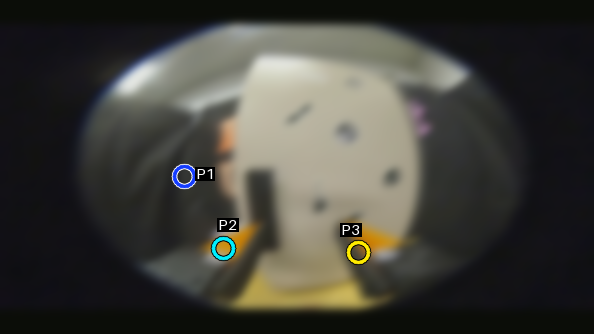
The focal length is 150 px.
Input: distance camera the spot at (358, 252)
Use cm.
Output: 9.1 centimeters
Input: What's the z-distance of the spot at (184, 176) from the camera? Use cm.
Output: 94.6 centimeters
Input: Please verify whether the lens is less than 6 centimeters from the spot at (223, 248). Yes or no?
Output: no
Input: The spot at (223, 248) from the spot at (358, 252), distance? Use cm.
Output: 10.1 centimeters
